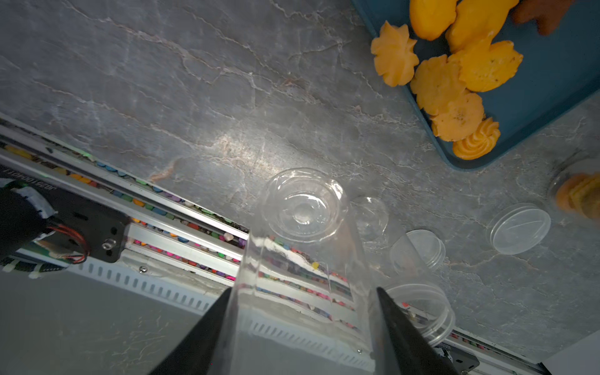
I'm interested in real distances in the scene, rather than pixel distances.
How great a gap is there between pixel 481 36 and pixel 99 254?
432 millimetres

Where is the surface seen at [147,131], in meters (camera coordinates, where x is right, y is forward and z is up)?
(-0.151, 0.205, 0.046)

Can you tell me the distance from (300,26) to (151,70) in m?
0.13

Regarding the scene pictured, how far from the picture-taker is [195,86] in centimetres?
18.9

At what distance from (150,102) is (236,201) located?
11.9cm

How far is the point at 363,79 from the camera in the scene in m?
0.19

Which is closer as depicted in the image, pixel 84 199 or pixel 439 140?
pixel 439 140

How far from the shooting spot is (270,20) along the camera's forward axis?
0.17 meters

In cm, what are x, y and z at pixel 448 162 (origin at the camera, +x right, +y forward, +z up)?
(14.6, 20.8, 1.8)

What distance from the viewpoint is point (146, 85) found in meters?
0.19

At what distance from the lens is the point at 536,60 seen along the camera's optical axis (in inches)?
7.28

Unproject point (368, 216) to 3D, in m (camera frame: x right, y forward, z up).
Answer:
(0.080, 0.251, -0.037)

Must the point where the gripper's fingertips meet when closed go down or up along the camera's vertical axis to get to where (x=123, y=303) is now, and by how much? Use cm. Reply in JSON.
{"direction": "down", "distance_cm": 11.2}

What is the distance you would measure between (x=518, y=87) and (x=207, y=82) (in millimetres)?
285

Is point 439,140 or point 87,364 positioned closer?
point 439,140

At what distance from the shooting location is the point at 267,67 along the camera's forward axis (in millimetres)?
185

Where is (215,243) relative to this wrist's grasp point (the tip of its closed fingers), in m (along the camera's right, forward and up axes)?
(-0.111, 0.174, -0.022)

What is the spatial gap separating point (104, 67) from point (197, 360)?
23.2cm

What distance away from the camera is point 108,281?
0.28 meters

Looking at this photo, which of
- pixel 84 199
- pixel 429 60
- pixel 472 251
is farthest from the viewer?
pixel 472 251

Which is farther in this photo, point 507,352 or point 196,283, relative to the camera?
point 507,352

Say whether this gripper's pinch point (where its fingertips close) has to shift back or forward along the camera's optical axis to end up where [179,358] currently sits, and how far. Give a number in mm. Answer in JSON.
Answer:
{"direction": "back", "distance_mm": 33}

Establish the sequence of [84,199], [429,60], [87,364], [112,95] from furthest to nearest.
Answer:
1. [87,364]
2. [84,199]
3. [112,95]
4. [429,60]

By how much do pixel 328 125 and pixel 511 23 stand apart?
16.6 cm

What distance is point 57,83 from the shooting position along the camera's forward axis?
0.613 ft

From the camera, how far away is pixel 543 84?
193mm

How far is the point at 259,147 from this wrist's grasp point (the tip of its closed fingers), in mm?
152
